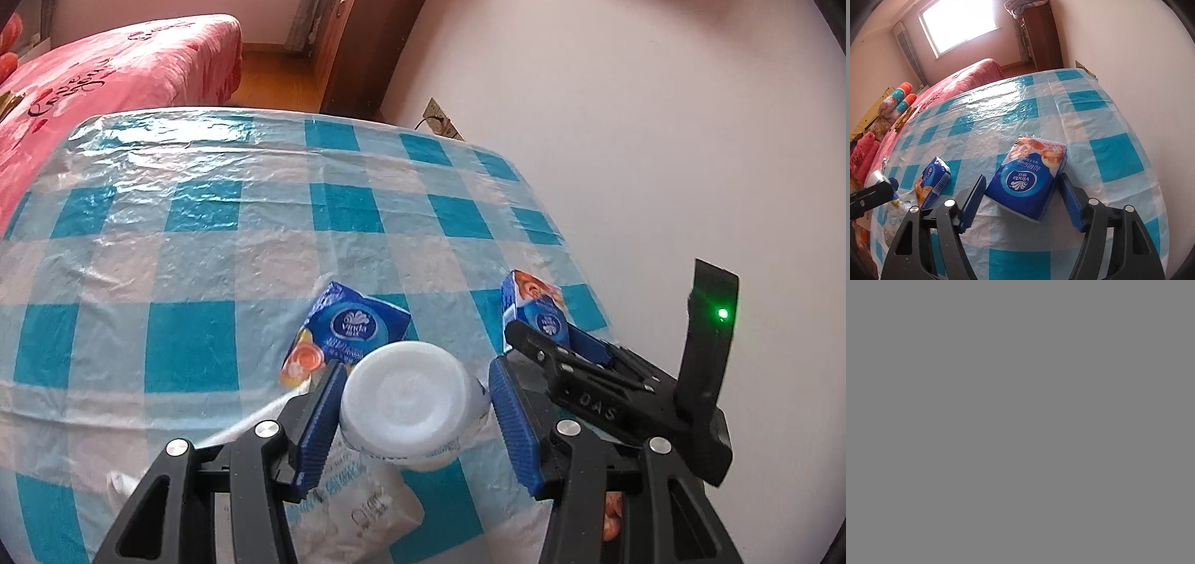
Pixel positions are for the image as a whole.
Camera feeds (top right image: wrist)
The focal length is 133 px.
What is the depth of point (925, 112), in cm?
36.4
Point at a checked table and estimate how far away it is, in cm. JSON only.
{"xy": [1115, 155], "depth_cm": 12.3}
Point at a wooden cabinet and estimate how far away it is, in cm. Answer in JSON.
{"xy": [1041, 36], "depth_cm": 105.3}
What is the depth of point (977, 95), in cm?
30.4
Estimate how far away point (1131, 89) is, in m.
0.352
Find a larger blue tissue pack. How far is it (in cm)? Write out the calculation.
Pixel: (1029, 174)
Edge pixels: (1003, 161), (1054, 186)
Apparent size = sqrt((1054 - 1003)**2 + (186 - 161)**2) = 57 px
Real size ~ 5.2 cm
Distance = focal length * real size / apparent size = 133 * 5.2 / 57 = 12.1 cm
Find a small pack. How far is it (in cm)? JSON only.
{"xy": [934, 179], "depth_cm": 14.3}
